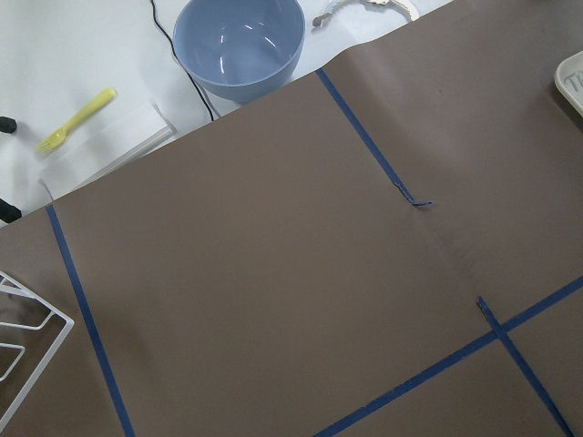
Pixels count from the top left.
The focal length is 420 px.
How far is the spot at pixel (x=230, y=268) from me, looking through this camera? (Unit: mm)
It's about 500 mm away.

Would you say the spot at pixel (x=451, y=223) sits under 1000 mm away from the camera? Return a boolean.
true

How far is the spot at pixel (x=310, y=336) from where the picture was taken? (Unit: mm)
About 468 mm.

Does the spot at pixel (x=136, y=220) or the spot at pixel (x=90, y=96) sit farther from the camera?
I think the spot at pixel (x=90, y=96).

I'd like the distance from the camera to the spot at pixel (x=260, y=207). (Unit: mm)
522 mm.

Give the 3D distance separating the spot at pixel (x=451, y=223) and the spot at pixel (x=260, y=207). (Unit: mm)
Straight line: 228 mm.

